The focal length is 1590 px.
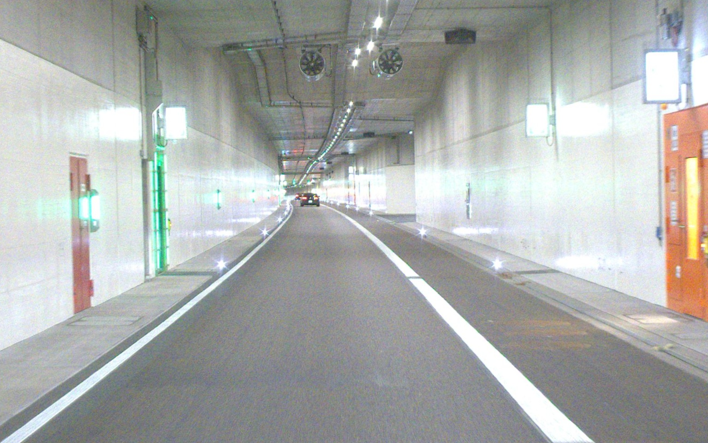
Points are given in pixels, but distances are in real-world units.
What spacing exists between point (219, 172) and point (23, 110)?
25412 millimetres

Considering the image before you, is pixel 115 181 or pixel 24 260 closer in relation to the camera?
pixel 24 260

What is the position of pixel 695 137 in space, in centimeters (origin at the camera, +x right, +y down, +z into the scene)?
(417, -102, 1942)

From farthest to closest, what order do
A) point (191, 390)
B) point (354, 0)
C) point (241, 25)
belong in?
point (241, 25), point (354, 0), point (191, 390)

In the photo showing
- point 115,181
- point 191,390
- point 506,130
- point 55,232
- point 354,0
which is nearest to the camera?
point 191,390

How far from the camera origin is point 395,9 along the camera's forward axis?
30.4m

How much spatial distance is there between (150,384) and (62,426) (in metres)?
2.24

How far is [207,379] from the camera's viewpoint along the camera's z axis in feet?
43.3

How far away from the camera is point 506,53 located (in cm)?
4081

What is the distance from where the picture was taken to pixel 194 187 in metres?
34.2

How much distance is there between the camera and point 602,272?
26.4 metres

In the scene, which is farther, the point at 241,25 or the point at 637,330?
the point at 241,25

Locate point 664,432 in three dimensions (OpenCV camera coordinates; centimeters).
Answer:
(203, 137, 1041)

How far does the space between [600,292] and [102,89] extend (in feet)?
25.9

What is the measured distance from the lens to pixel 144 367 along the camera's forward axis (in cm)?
1406

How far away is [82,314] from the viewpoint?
763 inches

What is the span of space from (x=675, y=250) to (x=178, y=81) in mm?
13410

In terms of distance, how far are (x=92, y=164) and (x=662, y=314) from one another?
24.3 feet

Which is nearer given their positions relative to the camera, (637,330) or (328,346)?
(328,346)

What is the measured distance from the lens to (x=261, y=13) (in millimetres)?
30467

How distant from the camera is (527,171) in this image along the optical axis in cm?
3702

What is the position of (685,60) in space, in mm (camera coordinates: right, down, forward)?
(3889, -1874, 18664)

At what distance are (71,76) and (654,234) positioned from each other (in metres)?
8.31
